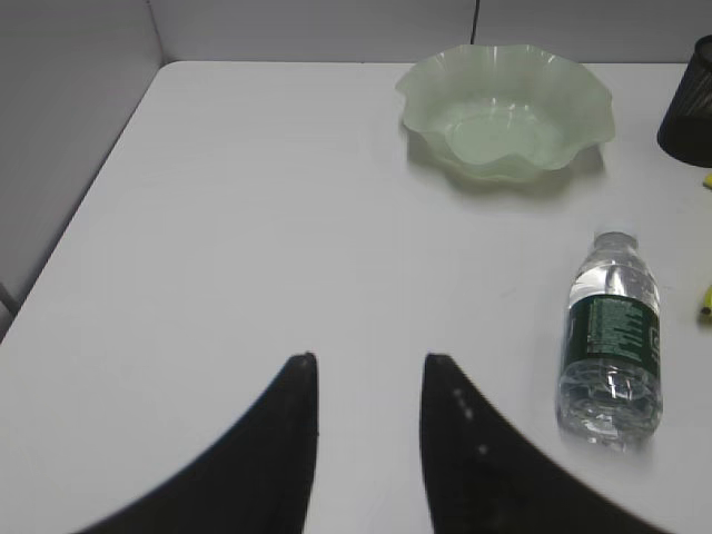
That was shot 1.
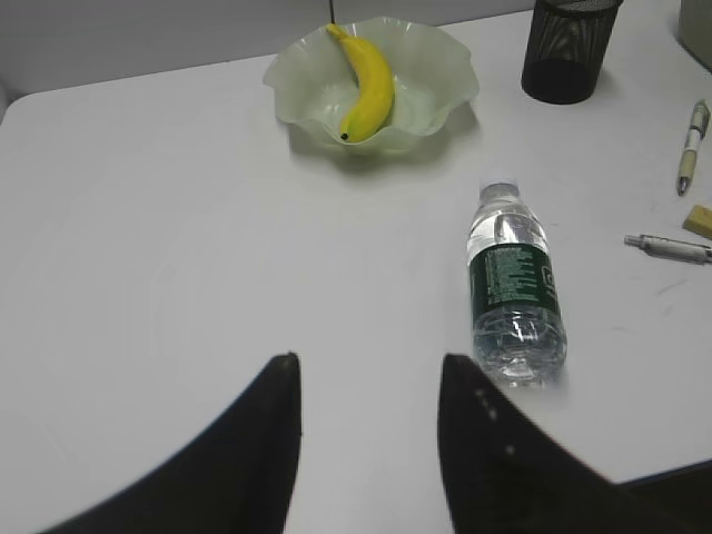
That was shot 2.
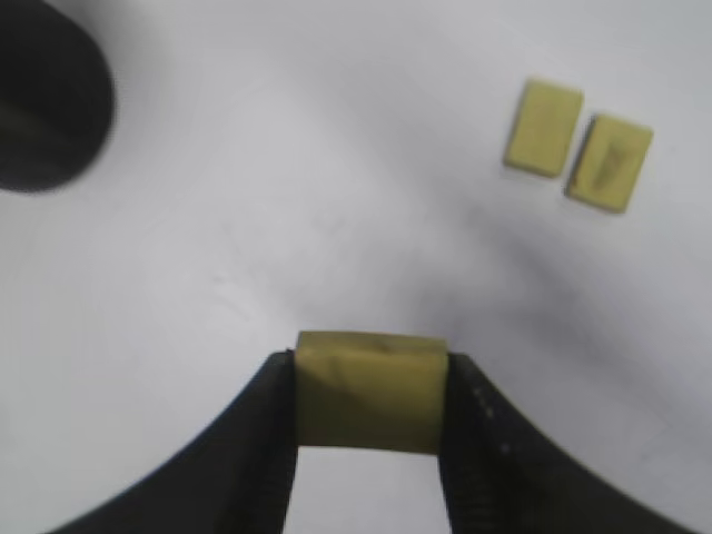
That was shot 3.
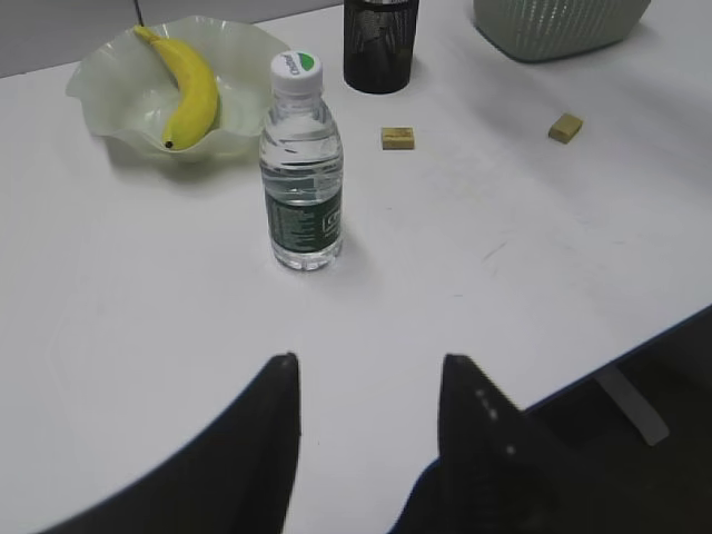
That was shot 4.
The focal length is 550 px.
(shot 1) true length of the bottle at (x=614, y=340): 16.4 cm
